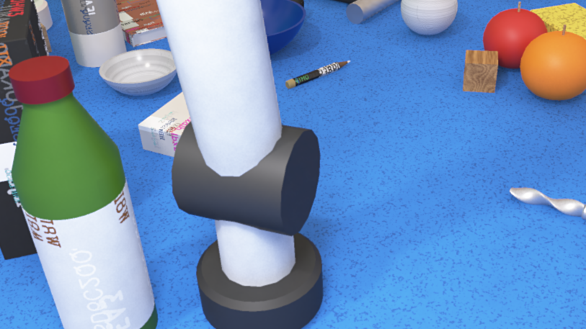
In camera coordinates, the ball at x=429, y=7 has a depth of 0.777 m.
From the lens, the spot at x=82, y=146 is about 0.359 m away.
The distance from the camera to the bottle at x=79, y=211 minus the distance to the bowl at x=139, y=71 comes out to -0.398 m.
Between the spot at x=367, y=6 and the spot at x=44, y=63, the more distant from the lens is the spot at x=367, y=6.
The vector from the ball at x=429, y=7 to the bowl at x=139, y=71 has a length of 0.337 m.
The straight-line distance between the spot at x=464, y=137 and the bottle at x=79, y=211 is 0.379 m.
